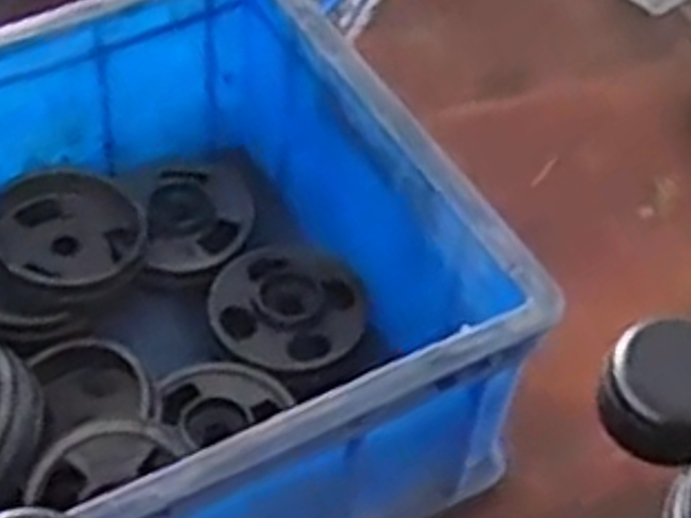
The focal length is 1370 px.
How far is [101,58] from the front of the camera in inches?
29.84

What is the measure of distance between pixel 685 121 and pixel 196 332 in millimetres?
366

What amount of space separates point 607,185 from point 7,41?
0.39 m

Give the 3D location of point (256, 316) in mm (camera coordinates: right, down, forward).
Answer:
(-49, 32, 754)

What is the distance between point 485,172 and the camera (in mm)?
898

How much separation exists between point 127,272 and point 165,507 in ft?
0.76

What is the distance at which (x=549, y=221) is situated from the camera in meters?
0.88

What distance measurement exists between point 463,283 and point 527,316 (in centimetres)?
6.7

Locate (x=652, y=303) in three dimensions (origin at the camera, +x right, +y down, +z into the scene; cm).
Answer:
(18.5, 2.7, 84.0)

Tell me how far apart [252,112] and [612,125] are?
25.0cm

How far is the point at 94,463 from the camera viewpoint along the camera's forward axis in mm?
644

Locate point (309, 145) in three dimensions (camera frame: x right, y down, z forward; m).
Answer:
(-0.021, -0.066, 0.800)

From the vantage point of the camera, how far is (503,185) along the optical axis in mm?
894

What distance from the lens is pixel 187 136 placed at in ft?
2.72

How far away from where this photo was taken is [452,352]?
1.995ft

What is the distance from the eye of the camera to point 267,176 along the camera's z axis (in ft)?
2.77

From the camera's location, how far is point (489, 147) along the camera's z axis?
908 mm

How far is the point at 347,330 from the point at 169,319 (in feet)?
0.34
